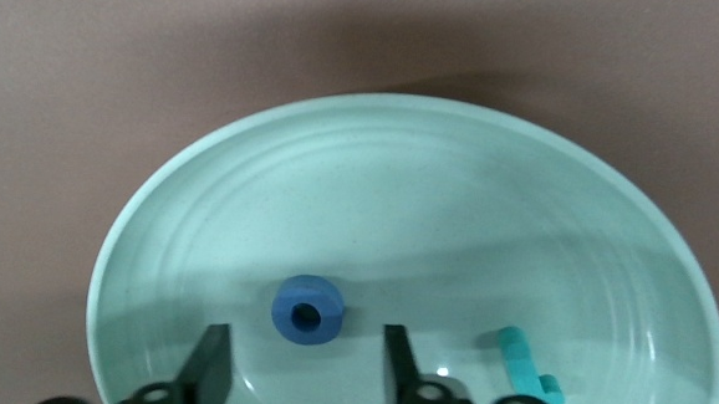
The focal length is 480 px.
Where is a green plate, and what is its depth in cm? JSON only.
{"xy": [432, 199], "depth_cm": 15.1}
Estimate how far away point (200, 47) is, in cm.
14.9
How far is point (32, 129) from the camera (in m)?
0.167
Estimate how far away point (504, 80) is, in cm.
14.1
